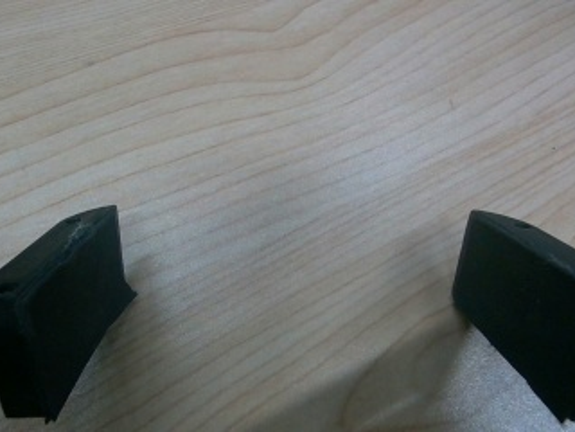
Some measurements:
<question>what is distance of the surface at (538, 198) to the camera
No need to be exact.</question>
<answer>5 inches</answer>
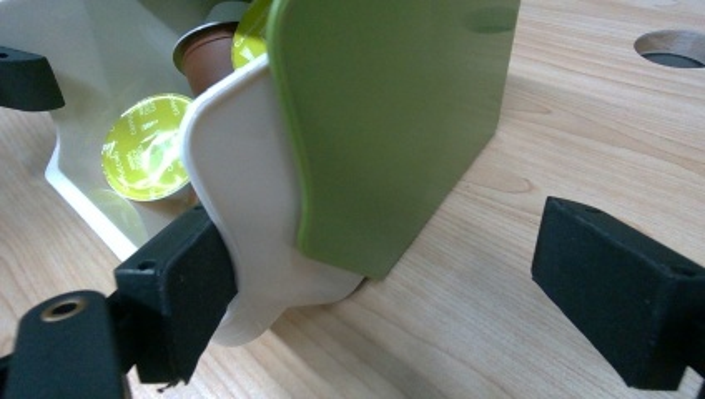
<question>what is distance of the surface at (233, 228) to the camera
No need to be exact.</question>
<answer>3 inches</answer>
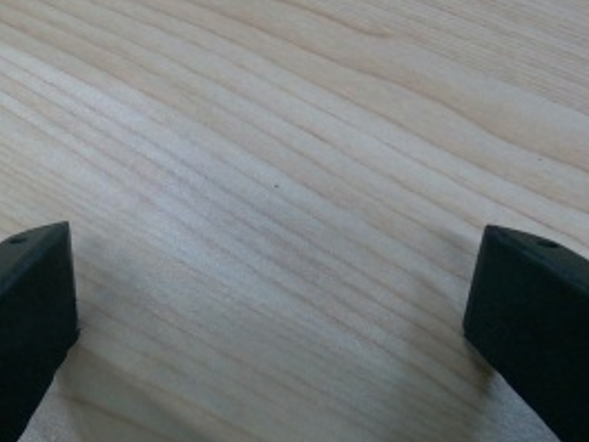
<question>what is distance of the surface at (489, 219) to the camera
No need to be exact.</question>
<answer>5 inches</answer>
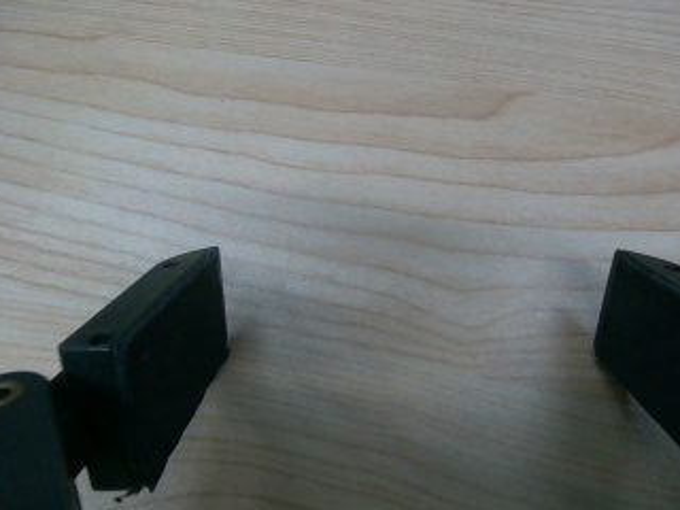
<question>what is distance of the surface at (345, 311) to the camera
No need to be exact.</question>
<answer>4 inches</answer>
